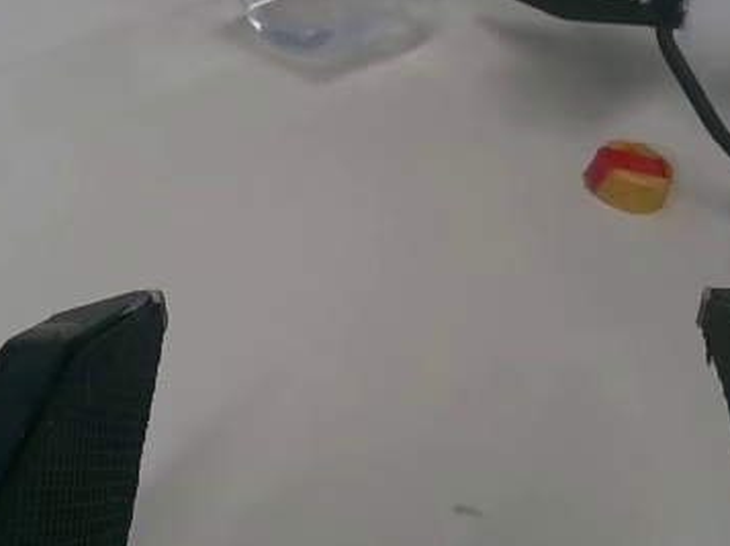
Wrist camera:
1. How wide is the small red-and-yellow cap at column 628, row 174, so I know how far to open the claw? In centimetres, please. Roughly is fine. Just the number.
3
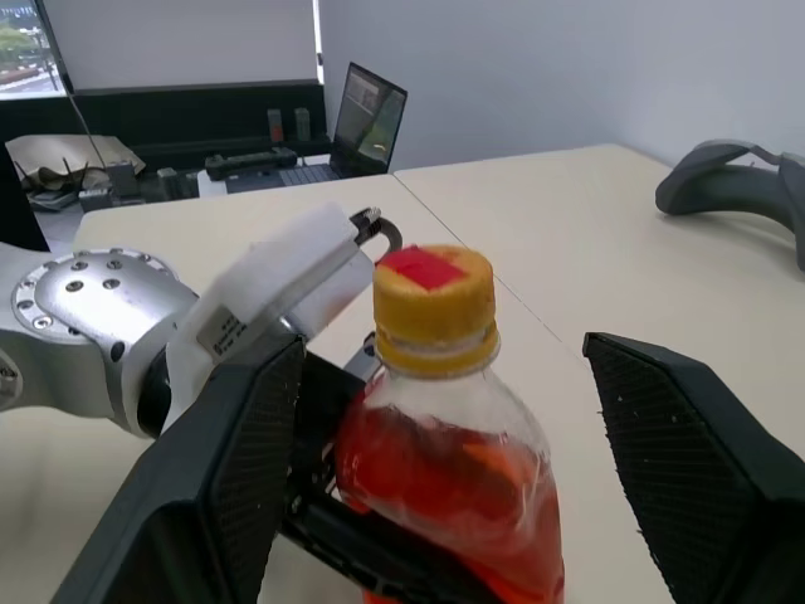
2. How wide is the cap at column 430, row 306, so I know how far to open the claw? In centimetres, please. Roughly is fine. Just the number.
3
